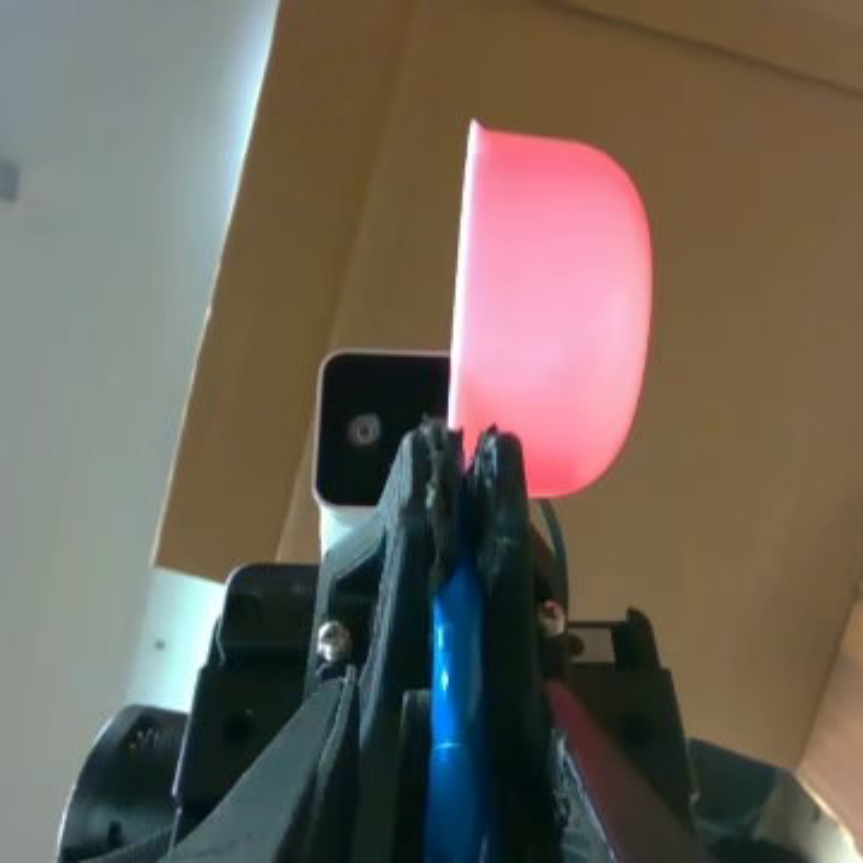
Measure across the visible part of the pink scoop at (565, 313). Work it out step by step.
True size ≈ 3.1 cm
Endpoints: (457, 305), (648, 320)
Apparent size = sqrt((648 - 457)^2 + (320 - 305)^2) = 192 px
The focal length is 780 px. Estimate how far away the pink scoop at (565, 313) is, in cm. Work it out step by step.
Depth = focal length * true size / apparent size = 780 * 3.1 / 192 = 12.6 cm
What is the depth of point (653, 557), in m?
0.817
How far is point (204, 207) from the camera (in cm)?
204.3
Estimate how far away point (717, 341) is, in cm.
78.8
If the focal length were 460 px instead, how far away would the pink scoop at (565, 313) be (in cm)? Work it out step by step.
Depth = focal length * true size / apparent size = 460 * 3.1 / 192 = 7.4 cm
